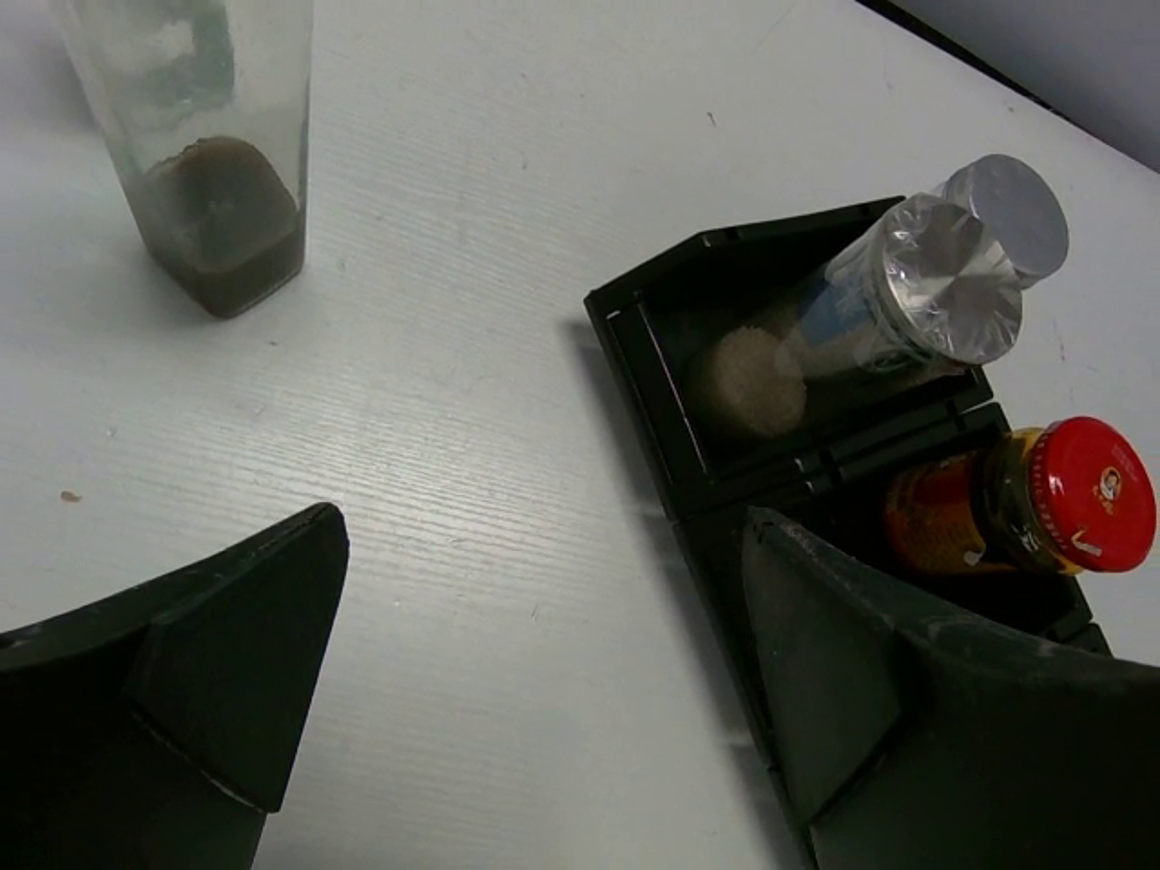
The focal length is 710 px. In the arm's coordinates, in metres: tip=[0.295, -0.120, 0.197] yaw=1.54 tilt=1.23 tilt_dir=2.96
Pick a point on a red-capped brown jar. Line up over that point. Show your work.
Red-capped brown jar: pixel (1043, 499)
Going straight down, the gripper lands at: (390, 598)
Offset right in the picture ≈ 0.232 m
Offset up in the picture ≈ 0.037 m
Picture right, in the arm's axes = (cos(yaw), sin(yaw)) = (cos(1.54), sin(1.54)) = (0.031, 1.000)
Picture up, in the arm's axes = (-sin(yaw), cos(yaw)) = (-1.000, 0.031)
Move = offset right × picture right + offset up × picture up = 0.232 × (0.031, 1.000) + 0.037 × (-1.000, 0.031) = (-0.030, 0.233) m
New position = tip + move = (0.295, -0.120) + (-0.030, 0.233) = (0.265, 0.113) m
Distance to move = √((-0.030)² + 0.233²) = 0.235 m
Lined up before the move (within 0.02 m)? 0.235 ≥ 0.02, so no
